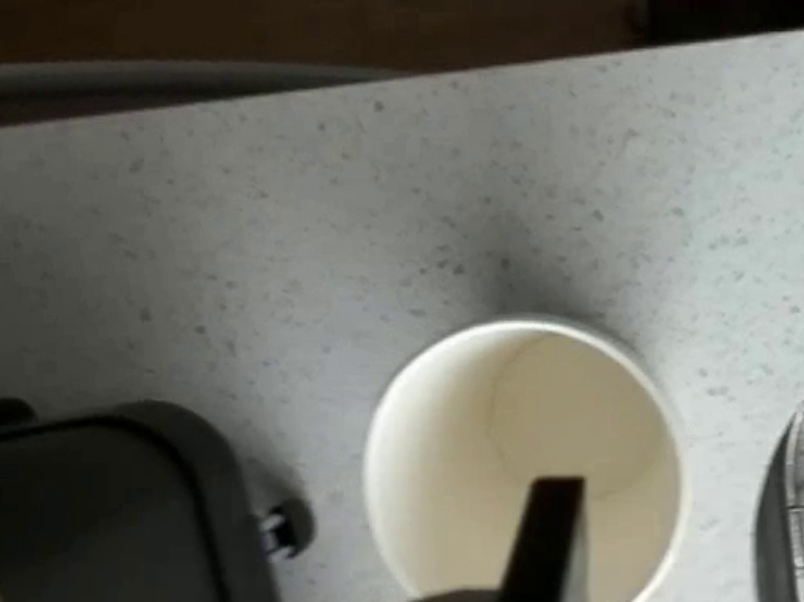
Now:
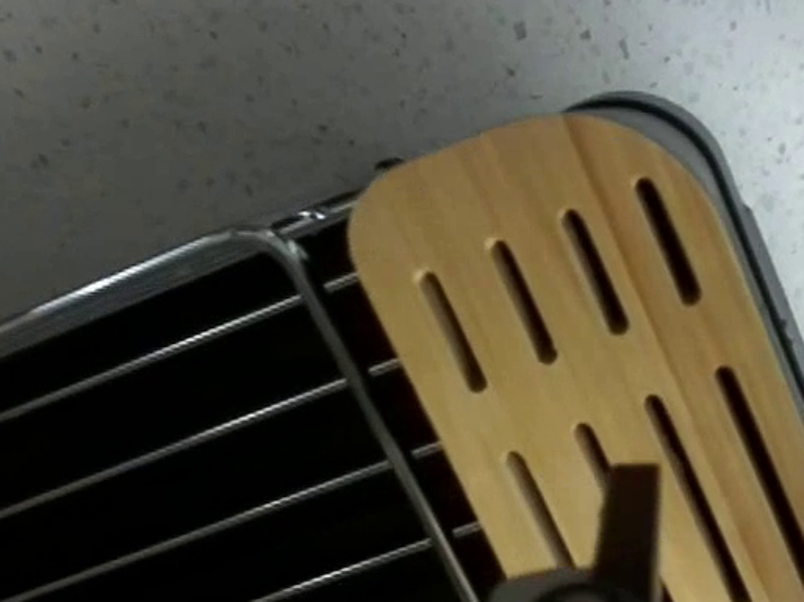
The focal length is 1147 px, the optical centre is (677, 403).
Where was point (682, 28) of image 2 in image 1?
[283, 342]
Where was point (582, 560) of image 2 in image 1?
out of view
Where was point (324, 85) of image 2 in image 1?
out of view
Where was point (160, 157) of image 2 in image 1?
out of view
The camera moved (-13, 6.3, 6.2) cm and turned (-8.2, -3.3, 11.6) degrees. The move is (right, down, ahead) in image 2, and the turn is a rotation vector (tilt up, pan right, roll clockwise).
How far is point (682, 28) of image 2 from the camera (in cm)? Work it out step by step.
Match in image 1: (283, 342)
Lens distortion: small
Corrected for the turn = (283, 342) rotated by (8.2, 3.3, -11.6) degrees = (330, 253)
Shift in x = 330 − 682 = -352 px
Pixels from centre = 330 − 677 = -347 px
Depth = (focal length × move right − pixels from centre × move ahead) / shift = (1147 × (-13) − (-347) × 6.2) / (-352) = (-14911 − (-2151.4)) / (-352) = -12759.6 / (-352) = 36.2 cm
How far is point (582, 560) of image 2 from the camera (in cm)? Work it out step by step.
Match in image 1: out of view, so can't triangulate
Depth by eye ≈ 21.0 cm
